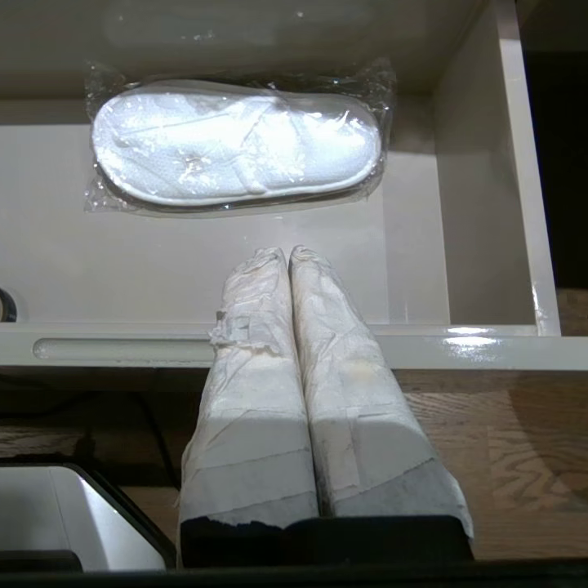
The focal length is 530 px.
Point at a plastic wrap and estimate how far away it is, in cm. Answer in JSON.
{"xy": [226, 141], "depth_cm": 50.1}
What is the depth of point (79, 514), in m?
0.58
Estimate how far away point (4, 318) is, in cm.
48.9
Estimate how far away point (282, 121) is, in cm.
50.1
